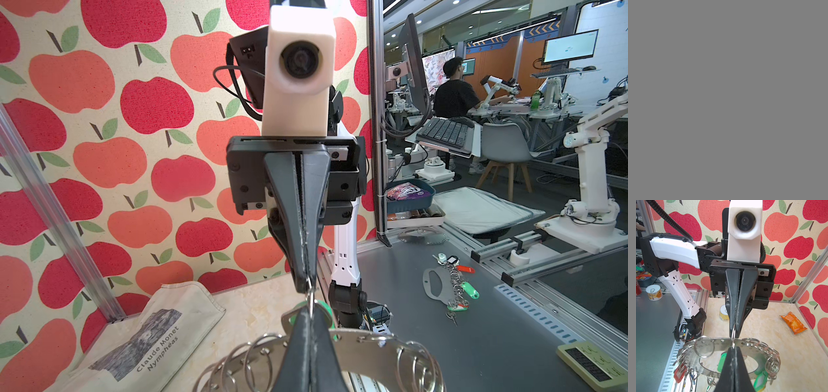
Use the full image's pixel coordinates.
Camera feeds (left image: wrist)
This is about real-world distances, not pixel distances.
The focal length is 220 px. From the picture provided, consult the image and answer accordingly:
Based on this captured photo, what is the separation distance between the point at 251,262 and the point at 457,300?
667mm

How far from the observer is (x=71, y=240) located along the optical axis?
2.150 ft

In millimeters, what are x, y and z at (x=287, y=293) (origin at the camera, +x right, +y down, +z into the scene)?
(-90, 300, 728)

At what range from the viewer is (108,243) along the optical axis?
2.307 feet

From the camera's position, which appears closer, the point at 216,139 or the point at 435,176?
the point at 216,139

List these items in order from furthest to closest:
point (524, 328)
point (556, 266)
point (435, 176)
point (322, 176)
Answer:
point (435, 176) → point (556, 266) → point (524, 328) → point (322, 176)

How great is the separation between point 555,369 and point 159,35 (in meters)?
1.141

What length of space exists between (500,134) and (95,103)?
10.328 ft

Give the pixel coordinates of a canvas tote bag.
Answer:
(150, 339)

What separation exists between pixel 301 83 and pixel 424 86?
1.786ft

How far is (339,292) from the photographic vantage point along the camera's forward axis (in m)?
0.520

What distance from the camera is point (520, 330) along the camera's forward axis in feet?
1.740

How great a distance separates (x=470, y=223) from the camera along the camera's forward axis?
108.6 centimetres

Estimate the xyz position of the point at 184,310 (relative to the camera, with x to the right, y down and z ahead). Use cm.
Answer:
(-36.9, 30.3, 61.9)

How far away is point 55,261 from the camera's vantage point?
62.7 cm

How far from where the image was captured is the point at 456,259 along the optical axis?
0.749m

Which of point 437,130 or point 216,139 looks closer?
point 216,139

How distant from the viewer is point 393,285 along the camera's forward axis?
2.283ft
